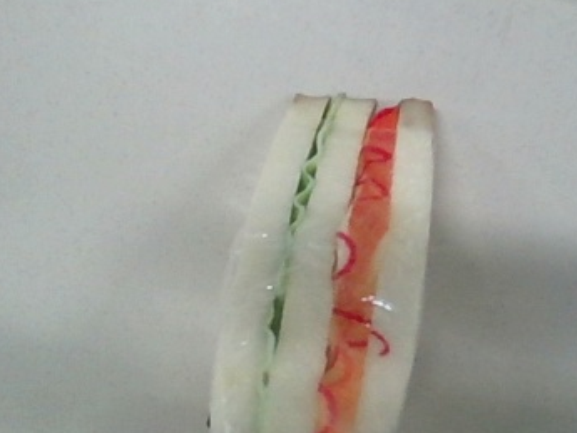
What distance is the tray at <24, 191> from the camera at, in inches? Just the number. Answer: 9.3
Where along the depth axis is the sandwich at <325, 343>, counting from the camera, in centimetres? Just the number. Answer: 14.5
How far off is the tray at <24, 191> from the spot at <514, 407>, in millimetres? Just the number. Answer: 189
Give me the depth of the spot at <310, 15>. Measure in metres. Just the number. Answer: 0.213
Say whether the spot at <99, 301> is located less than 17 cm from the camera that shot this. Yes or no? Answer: no
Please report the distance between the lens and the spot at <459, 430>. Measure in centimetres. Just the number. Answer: 22.9
